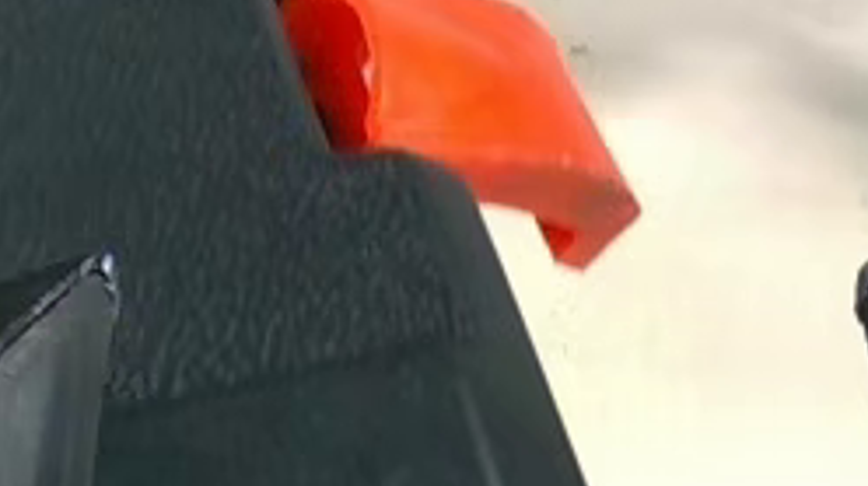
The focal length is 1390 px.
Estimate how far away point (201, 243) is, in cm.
11.6
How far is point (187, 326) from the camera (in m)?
0.111
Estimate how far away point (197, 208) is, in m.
0.118
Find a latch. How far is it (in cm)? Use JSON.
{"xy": [470, 103], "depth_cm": 13.1}
